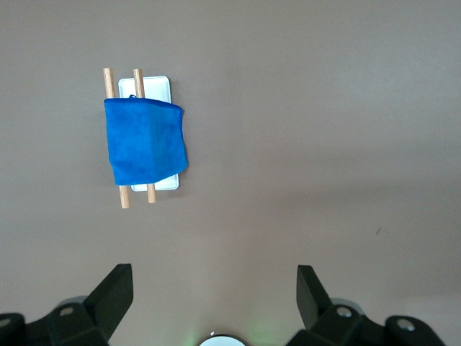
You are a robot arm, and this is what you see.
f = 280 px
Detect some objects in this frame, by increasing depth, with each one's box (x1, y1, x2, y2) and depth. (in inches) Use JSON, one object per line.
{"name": "wooden stick", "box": [104, 68, 130, 208], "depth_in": 17.9}
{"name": "wooden stick", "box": [133, 69, 156, 203], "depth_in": 19.1}
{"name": "blue cloth", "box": [104, 97, 187, 185], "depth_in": 19.4}
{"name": "white rectangular tray", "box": [118, 76, 179, 191], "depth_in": 22.8}

